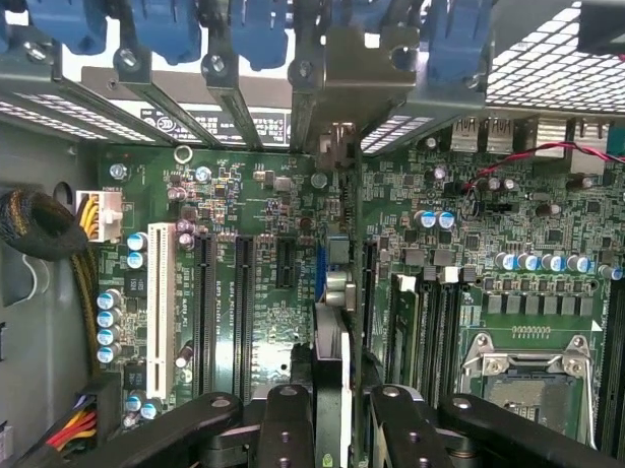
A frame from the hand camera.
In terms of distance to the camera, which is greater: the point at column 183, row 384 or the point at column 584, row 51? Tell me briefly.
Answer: It would be the point at column 183, row 384.
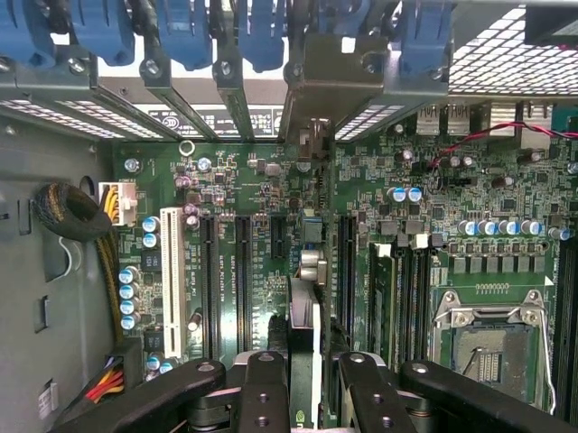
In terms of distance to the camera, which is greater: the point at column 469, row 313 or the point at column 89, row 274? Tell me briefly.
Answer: It would be the point at column 469, row 313.
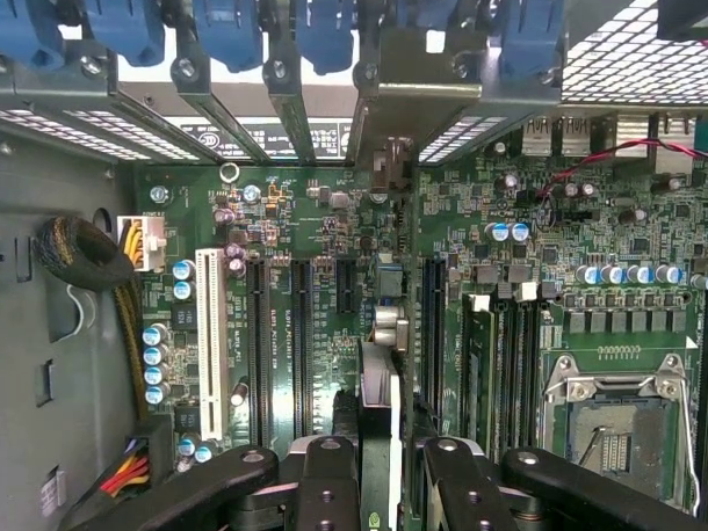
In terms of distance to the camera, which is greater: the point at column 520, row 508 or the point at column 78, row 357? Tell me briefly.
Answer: It would be the point at column 78, row 357.
